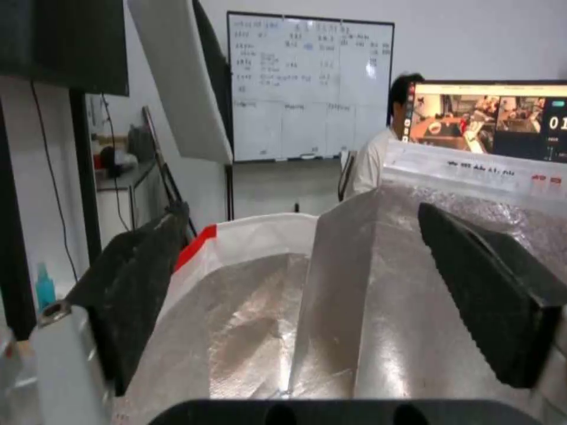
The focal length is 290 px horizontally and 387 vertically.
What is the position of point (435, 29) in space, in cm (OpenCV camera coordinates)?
(151.5, -136.1, 287.5)

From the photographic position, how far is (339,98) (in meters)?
2.871

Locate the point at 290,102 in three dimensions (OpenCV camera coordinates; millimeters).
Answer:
(58, -772, 2746)

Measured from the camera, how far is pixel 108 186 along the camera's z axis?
5.325ft

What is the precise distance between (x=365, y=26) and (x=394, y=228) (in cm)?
295.1

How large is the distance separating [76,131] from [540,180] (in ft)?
4.590

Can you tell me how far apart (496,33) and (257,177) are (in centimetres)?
271.3

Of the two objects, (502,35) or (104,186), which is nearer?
(104,186)

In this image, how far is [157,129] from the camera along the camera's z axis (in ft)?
8.762

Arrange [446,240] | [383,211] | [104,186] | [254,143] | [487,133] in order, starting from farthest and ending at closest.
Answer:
[254,143] > [104,186] > [487,133] > [383,211] > [446,240]

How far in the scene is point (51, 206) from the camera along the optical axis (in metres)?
0.991

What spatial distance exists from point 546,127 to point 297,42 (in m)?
2.063

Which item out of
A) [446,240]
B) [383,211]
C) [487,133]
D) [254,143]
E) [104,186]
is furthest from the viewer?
[254,143]

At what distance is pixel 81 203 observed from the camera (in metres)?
1.224

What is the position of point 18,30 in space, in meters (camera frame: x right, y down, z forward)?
(-0.617, -0.310, 0.663)

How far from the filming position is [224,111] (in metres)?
1.662

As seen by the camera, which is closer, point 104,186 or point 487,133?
point 487,133

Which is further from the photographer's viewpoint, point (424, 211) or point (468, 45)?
point (468, 45)

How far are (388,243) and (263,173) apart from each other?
9.112 feet

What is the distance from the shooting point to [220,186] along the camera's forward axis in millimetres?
2935

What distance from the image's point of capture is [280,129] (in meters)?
2.768

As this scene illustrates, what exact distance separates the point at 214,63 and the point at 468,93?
124.6 centimetres

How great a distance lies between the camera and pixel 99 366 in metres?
0.071
